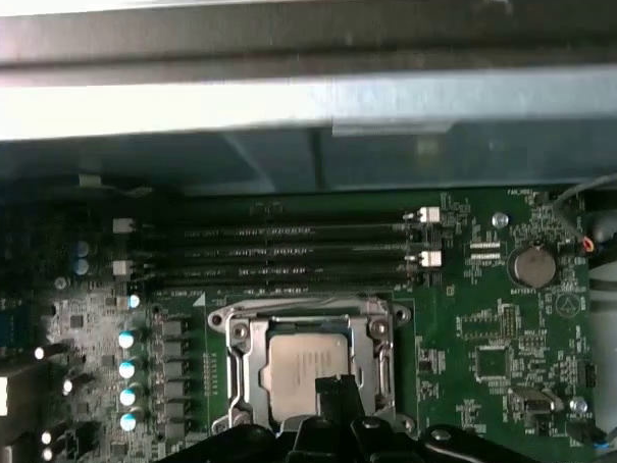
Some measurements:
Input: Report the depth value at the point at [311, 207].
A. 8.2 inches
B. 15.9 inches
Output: A. 8.2 inches
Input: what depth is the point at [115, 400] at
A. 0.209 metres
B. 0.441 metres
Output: A. 0.209 metres
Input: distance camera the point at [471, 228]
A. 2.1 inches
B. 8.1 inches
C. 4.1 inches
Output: B. 8.1 inches
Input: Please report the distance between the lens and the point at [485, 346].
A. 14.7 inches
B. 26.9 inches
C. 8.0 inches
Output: C. 8.0 inches
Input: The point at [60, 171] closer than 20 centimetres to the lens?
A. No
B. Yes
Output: B. Yes
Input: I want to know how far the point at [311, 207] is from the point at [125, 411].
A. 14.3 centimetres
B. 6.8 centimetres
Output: A. 14.3 centimetres
